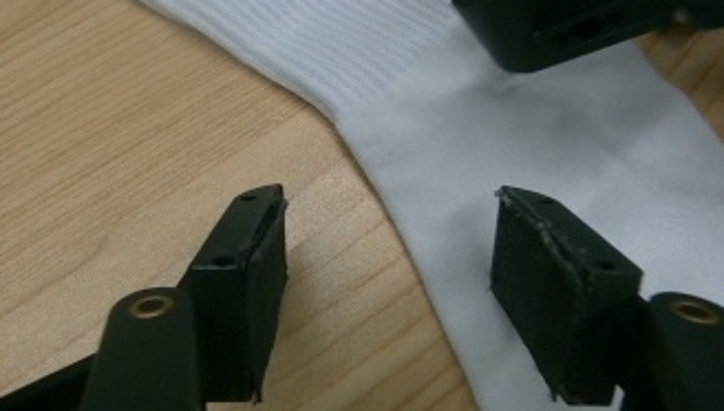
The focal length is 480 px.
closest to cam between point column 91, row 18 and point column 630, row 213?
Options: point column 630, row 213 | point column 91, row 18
point column 630, row 213
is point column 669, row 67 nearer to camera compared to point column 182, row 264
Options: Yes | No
No
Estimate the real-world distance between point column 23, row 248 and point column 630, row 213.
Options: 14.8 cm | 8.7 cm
14.8 cm
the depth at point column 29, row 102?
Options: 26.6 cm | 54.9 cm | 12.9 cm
12.9 cm
